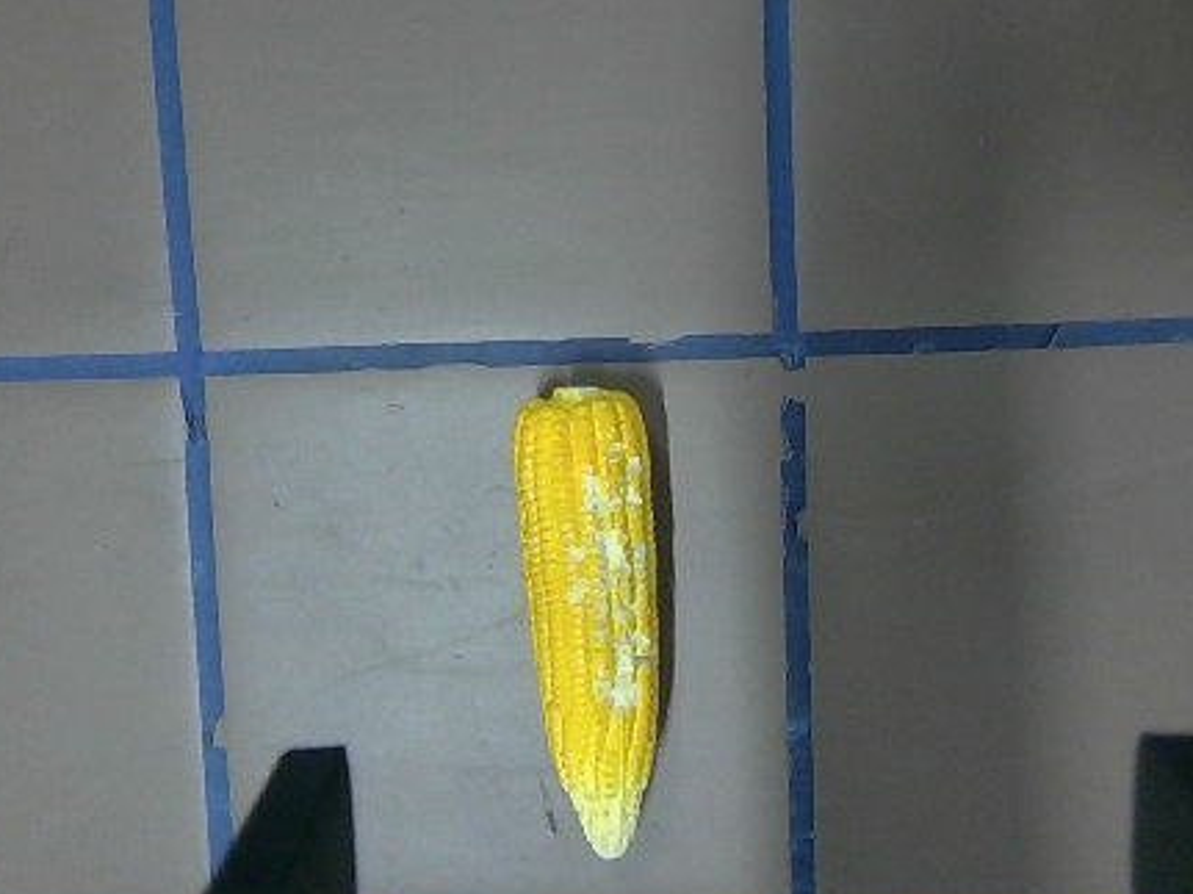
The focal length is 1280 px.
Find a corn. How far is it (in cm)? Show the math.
Position in the image: (579, 438)
Edges: (577, 387), (608, 857)
Apparent span = √((608 − 577)² + (857 − 387)²) = 471 px
Actual span ≈ 18.4 cm
Depth = focal length × actual span / apparent span = 1280 × 18.4 / 471 = 50.0 cm
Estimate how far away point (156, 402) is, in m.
0.52
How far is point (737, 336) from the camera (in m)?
0.51
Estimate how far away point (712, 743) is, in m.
0.53
